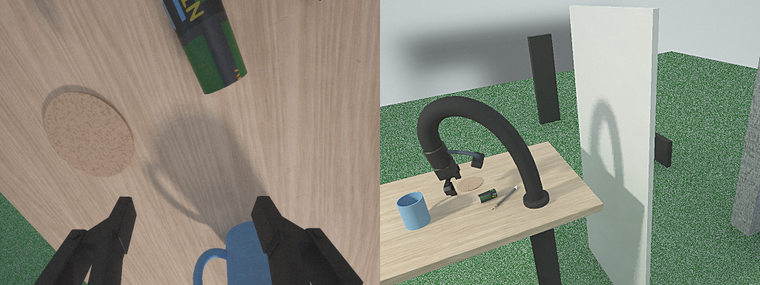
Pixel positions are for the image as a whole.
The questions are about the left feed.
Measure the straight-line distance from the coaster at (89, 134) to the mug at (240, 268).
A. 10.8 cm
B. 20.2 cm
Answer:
B
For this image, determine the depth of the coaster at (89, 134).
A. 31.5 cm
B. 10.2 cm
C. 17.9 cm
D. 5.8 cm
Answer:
C
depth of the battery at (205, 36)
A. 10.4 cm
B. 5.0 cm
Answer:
A
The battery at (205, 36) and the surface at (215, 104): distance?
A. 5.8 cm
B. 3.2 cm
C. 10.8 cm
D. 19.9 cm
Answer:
A
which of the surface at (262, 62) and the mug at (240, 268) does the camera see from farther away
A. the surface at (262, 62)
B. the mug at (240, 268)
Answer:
B
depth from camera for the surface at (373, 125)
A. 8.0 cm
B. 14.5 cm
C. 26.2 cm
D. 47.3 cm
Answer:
B
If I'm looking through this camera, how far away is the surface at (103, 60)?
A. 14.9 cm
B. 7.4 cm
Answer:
A
